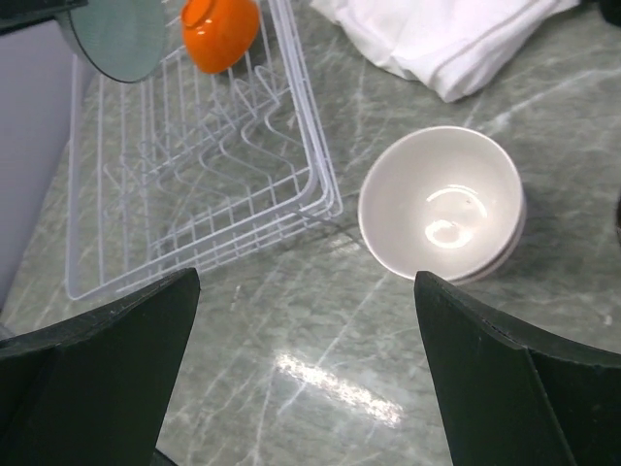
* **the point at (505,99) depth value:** 0.35 metres
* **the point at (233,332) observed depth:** 0.43 metres
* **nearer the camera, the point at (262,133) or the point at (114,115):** The point at (262,133)
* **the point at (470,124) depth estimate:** 0.36 metres
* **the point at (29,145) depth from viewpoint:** 0.71 metres
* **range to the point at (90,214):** 0.62 metres
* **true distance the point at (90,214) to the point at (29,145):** 0.23 metres
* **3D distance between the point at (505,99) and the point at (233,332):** 0.37 metres
